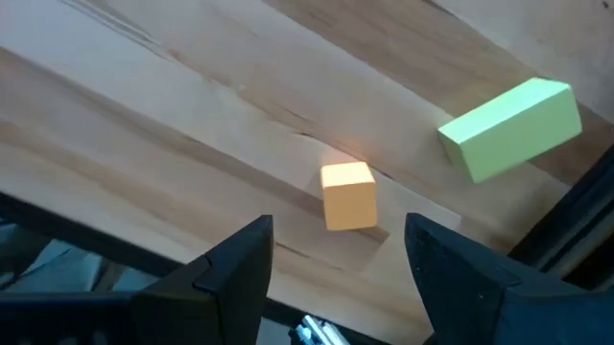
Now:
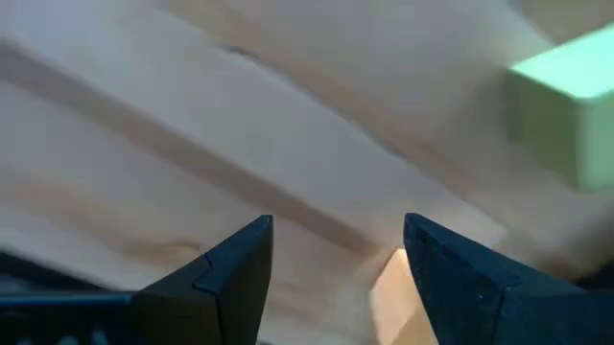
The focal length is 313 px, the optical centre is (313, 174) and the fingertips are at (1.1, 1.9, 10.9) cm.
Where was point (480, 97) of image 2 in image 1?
[426, 144]
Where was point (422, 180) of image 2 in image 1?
[405, 190]
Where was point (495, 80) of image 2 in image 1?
[432, 135]
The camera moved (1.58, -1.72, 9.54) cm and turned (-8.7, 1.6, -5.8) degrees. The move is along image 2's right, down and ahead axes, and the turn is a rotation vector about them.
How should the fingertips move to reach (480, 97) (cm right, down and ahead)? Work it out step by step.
Same point in image 1: (426, 144)
Lens distortion: small
Corrected for the turn = (426, 144) rotated by (8.7, -1.6, 5.8) degrees = (424, 107)
Parallax in x = 424 - 480 = -56 px
Pixels from centre = 424 - 313 = 111 px
Depth = (focal length * move right - pixels from centre * move ahead) / parallax = (313 * 1.58 - 111 * 9.54) / (-56) = (494.54 - 1058.94) / (-56) = -564.4 / (-56) = 10.1 cm
Right of the camera = (x - centre x) * depth / focal length = (480 - 313) * 10.1 / 313 = 5.4 cm
Down from the camera = (y - centre y) * depth / focal length = (97 - 174) * 10.1 / 313 = -2.5 cm
From the fingertips = (right, down, depth) - fingertips = (5.4, -2.5, 10.1) - (1.1, 1.9, 10.9) = (4.3, -4.4, -0.8) cm
Would closing now pinch that exact spot? no
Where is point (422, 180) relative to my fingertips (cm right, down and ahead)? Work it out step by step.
Same point in image 1: (405, 190)
Lens distortion: small
Corrected for the turn = (405, 190) rotated by (8.7, -1.6, 5.8) degrees = (396, 151)
Parallax in y = 151 - 180 = -29 px
Pixels from centre = 151 - 174 = -23 px
Depth = (focal length * move down - pixels from centre * move ahead) / parallax = (313 * (-1.72) - (-23) * 9.54) / (-29) = (-538.36 - (-219.42)) / (-29) = -318.94 / (-29) = 11.0 cm
Right of the camera = (x - centre x) * depth / focal length = (422 - 313) * 11.0 / 313 = 3.8 cm
Down from the camera = (y - centre y) * depth / focal length = (180 - 174) * 11.0 / 313 = 0.2 cm
From the fingertips = (right, down, depth) - fingertips = (3.8, 0.2, 11.0) - (1.1, 1.9, 10.9) = (2.7, -1.7, 0.1) cm
Would closing now pinch that exact spot? maybe
